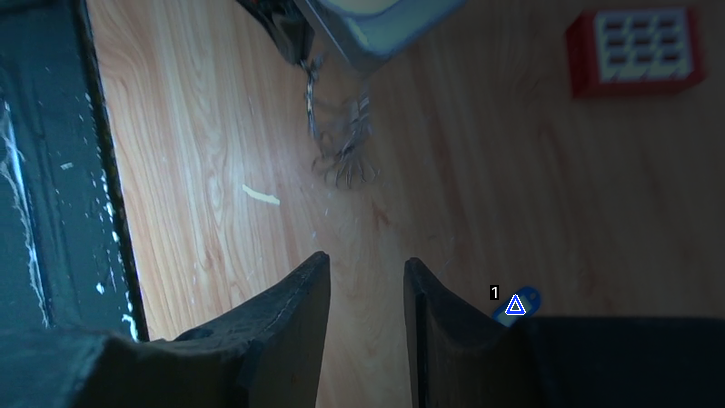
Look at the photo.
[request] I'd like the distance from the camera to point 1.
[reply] approx. 31.6 cm
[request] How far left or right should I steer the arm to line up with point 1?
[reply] right by 11.5 cm
